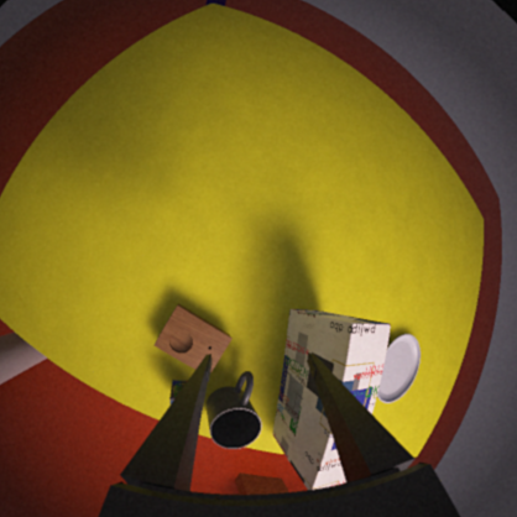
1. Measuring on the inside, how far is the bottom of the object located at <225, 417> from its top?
approx. 2.7 inches
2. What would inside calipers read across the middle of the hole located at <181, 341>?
approx. 1.2 inches
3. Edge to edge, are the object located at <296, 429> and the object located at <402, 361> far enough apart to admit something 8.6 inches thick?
no
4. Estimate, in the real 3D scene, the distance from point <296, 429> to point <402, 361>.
approx. 12.5 inches
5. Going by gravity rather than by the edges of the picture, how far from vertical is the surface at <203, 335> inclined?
approx. 90 degrees
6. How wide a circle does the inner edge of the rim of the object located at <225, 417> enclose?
approx. 2.7 inches
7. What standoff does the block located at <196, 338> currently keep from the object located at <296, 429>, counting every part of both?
approx. 3.6 inches
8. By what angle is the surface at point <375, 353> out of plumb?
approx. 90 degrees
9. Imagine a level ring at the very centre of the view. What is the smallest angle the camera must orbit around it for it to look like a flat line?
approx. 72 degrees
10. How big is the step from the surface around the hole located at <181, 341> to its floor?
approx. 0.3 inches
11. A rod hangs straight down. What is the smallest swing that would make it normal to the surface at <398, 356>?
approx. 0 degrees
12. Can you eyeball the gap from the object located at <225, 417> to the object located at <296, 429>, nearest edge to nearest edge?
approx. 1.9 inches
